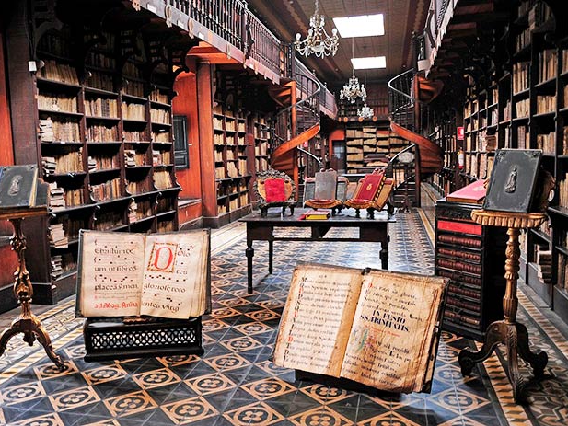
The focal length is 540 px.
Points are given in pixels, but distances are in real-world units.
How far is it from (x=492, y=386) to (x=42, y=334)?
9.56 ft

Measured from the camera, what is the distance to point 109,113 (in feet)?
22.2

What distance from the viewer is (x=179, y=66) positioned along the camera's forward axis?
8736 mm

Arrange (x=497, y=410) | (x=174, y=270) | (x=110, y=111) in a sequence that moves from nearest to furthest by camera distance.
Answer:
1. (x=497, y=410)
2. (x=174, y=270)
3. (x=110, y=111)

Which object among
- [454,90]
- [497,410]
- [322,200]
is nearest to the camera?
[497,410]

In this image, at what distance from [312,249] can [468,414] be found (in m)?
5.09

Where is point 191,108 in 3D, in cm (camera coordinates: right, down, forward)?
(-174, -198, 1011)

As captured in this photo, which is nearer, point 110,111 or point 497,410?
point 497,410

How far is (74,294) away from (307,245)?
374 centimetres

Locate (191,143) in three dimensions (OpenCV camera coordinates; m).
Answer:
(-1.76, -1.31, 10.15)

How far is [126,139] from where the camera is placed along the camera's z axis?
736 cm

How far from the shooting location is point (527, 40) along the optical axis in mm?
5851

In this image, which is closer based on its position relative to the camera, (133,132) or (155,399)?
(155,399)

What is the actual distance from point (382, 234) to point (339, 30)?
10700 mm

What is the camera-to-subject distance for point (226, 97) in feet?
36.7

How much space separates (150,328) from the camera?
375 centimetres

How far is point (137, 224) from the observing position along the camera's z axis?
24.8 feet

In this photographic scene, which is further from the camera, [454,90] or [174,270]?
[454,90]

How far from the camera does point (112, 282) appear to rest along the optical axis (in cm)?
376

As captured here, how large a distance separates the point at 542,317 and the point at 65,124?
5071mm

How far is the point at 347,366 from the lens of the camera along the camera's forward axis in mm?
3142

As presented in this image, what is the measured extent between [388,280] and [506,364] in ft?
3.42

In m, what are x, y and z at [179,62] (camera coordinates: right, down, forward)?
(-1.70, -2.44, 8.66)
